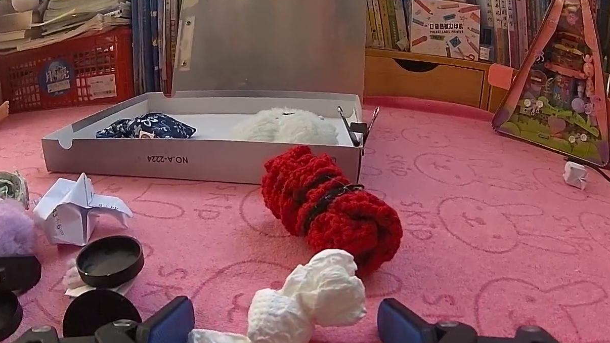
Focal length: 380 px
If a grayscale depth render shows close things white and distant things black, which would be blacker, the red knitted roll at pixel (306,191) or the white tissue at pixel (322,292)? the red knitted roll
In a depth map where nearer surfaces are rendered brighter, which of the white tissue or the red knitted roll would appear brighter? the white tissue
